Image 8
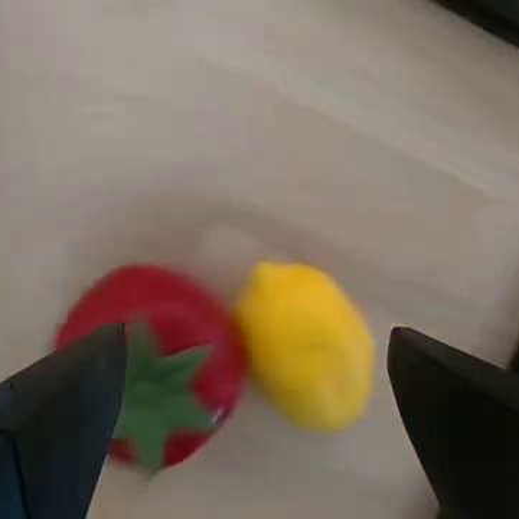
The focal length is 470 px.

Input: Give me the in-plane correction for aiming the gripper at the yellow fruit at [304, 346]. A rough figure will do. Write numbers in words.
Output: Two centimetres to the right and three centimetres down
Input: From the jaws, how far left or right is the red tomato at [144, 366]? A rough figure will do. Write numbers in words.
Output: Three centimetres to the left
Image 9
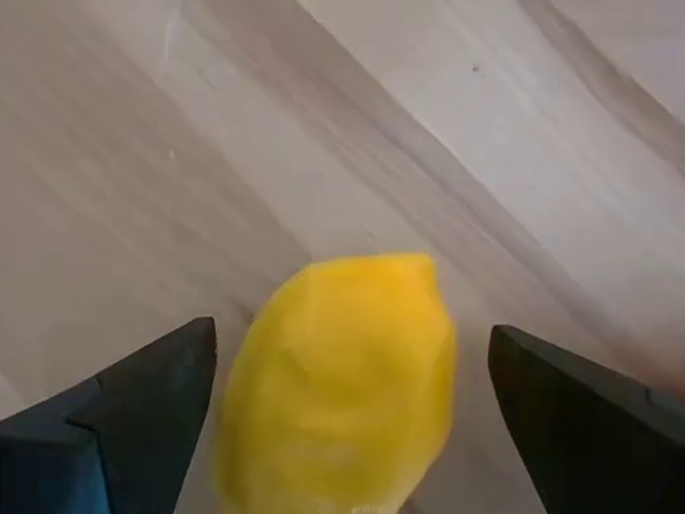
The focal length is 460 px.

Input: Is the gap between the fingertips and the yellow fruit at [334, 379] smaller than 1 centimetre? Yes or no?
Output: No
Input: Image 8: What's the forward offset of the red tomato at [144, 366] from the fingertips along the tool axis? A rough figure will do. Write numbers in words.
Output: Three centimetres
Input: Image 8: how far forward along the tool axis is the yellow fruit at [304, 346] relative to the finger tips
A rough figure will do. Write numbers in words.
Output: Four centimetres
